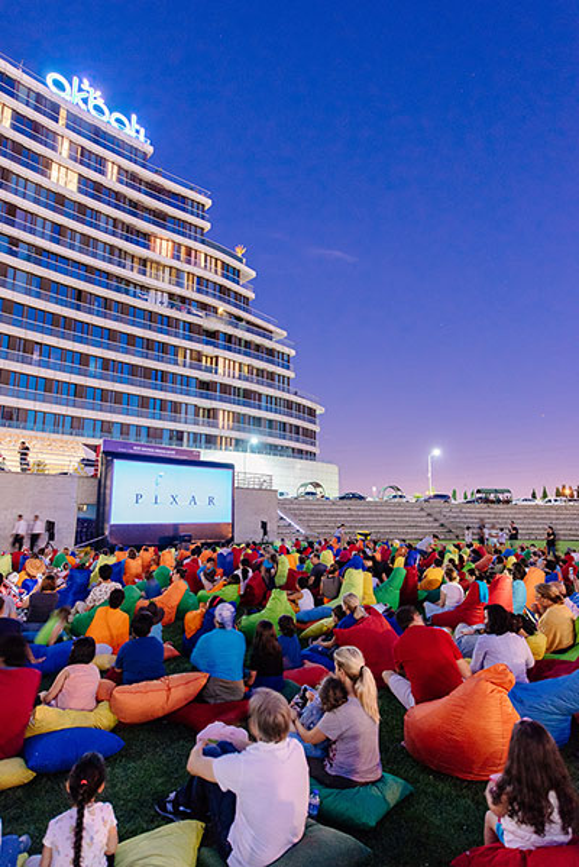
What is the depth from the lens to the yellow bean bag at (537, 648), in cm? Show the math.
Edges: (530, 635), (541, 660)
Physical size across the line of sight ≈ 34.7 cm
Size in pixels = sqrt((541 - 530)^2 + (660 - 635)^2) = 27 px
Focal length ≈ 510 px
Depth = focal length * physical size / size in pixels = 510 * 34.7 / 27 = 655.4 cm
